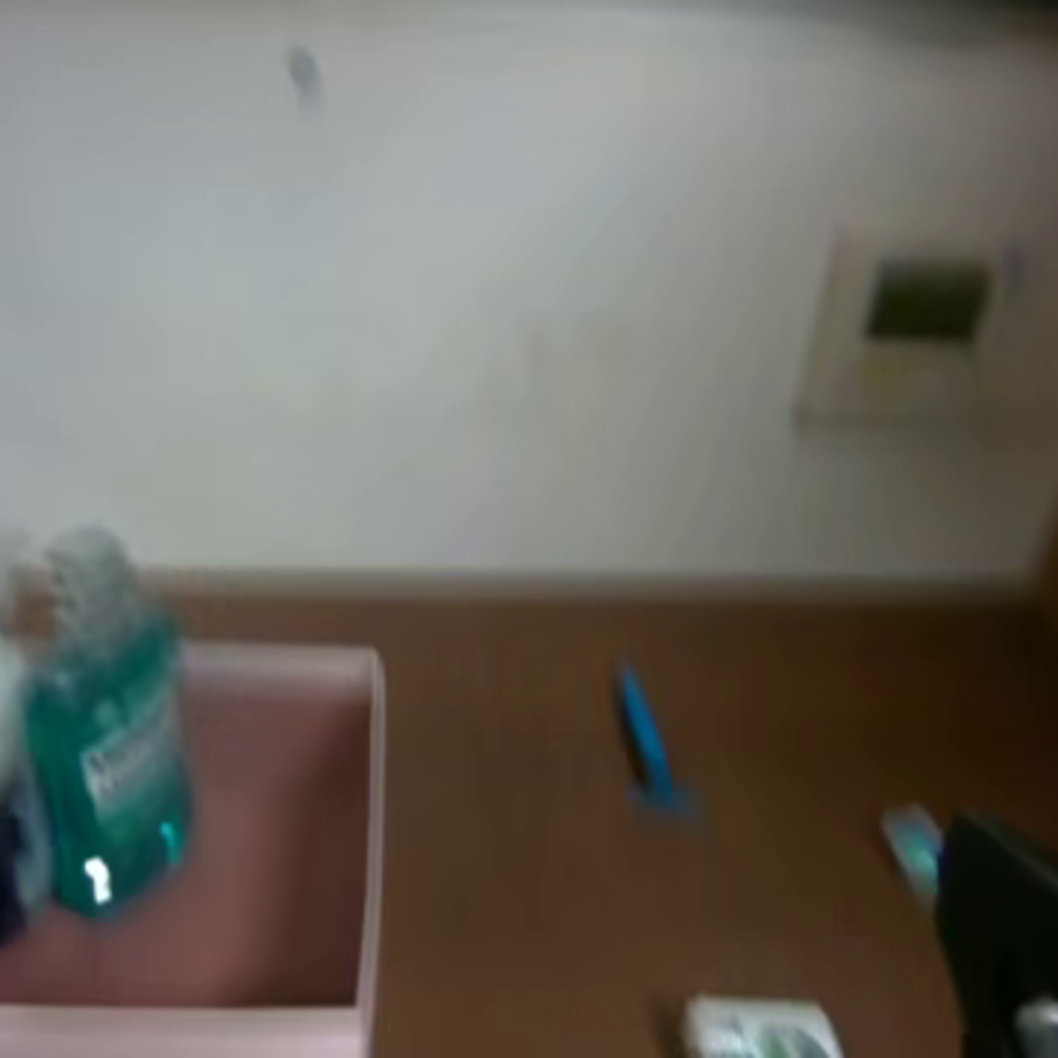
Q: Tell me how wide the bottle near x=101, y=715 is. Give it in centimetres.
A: 6.3
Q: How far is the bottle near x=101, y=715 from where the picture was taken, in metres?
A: 0.379
